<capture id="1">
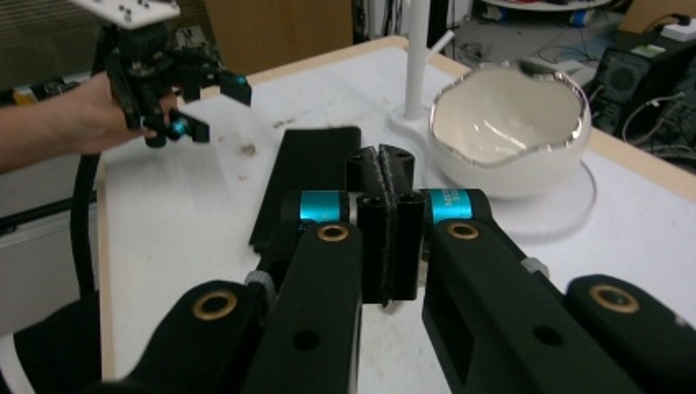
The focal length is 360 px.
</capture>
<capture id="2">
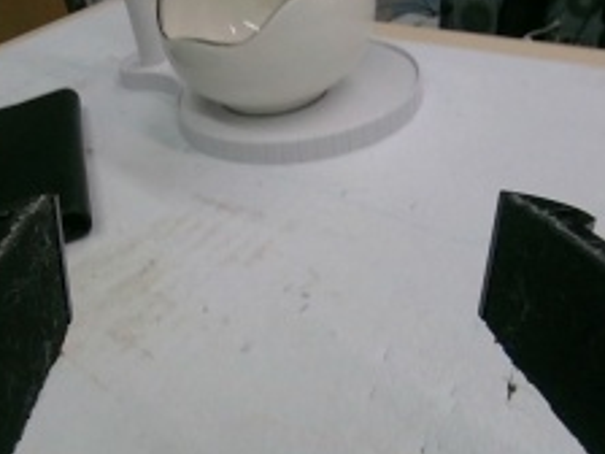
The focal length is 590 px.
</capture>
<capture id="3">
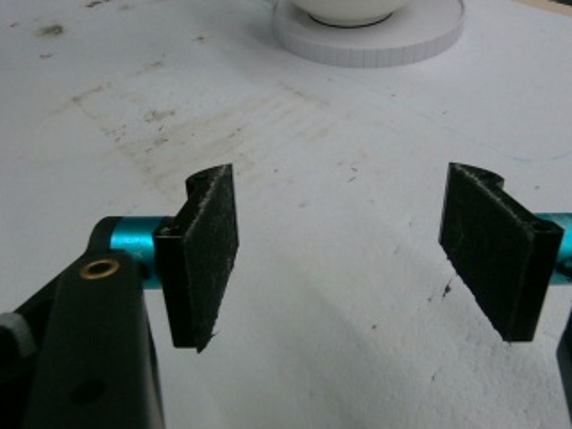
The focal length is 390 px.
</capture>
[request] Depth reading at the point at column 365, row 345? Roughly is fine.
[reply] 0.15m.
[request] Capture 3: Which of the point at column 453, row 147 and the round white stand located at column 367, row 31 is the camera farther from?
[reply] The round white stand located at column 367, row 31.
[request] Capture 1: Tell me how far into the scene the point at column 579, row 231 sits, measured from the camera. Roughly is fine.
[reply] 0.32m.
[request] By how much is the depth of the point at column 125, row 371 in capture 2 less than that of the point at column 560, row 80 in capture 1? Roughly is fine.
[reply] 0.06m.
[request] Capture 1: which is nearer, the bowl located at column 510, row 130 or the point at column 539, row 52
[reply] The bowl located at column 510, row 130.
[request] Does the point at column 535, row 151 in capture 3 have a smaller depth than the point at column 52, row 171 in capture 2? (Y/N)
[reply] Y.
